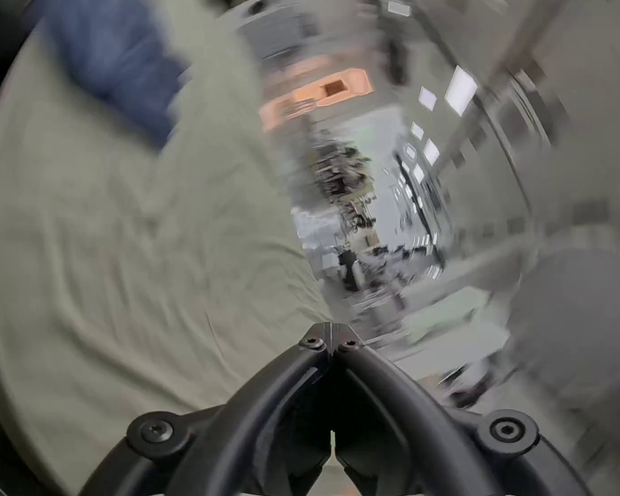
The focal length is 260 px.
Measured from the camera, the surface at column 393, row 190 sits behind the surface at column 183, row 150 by 5972 mm.
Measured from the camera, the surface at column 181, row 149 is 498 mm away.
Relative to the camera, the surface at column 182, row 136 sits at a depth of 503 mm.
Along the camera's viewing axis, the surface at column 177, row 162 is 482 mm out.
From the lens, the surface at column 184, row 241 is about 464 mm away.
